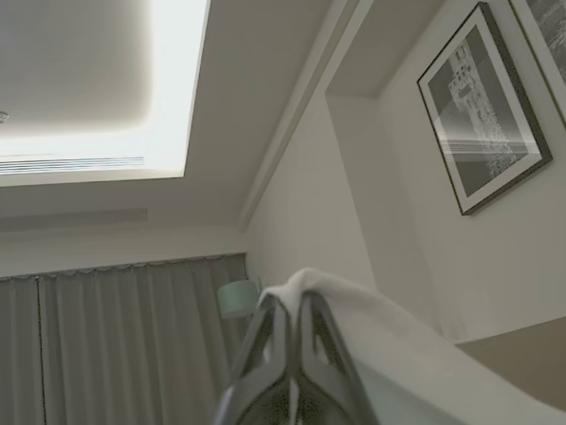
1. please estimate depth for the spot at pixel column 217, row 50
87 in.
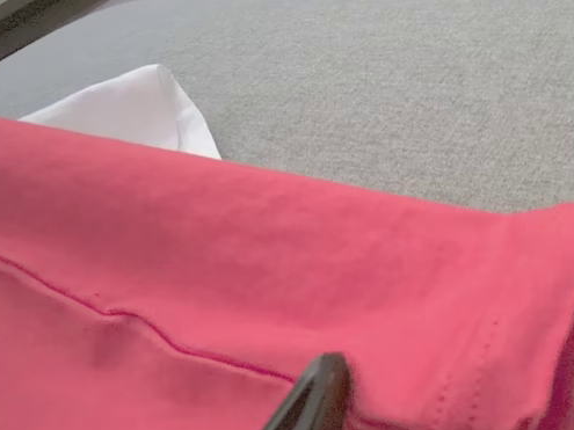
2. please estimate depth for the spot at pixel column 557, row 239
4 in.
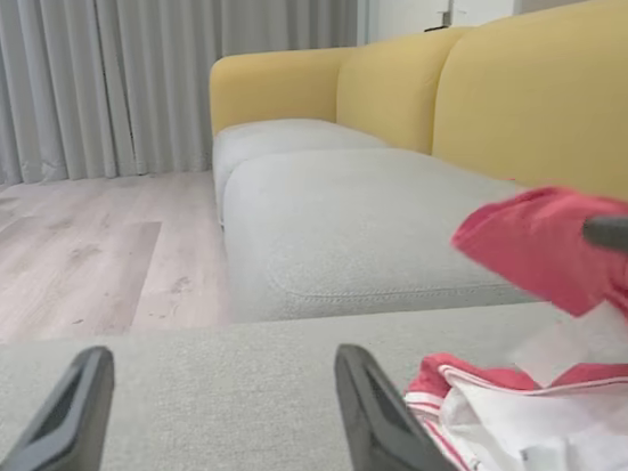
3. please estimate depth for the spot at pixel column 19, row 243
82 in.
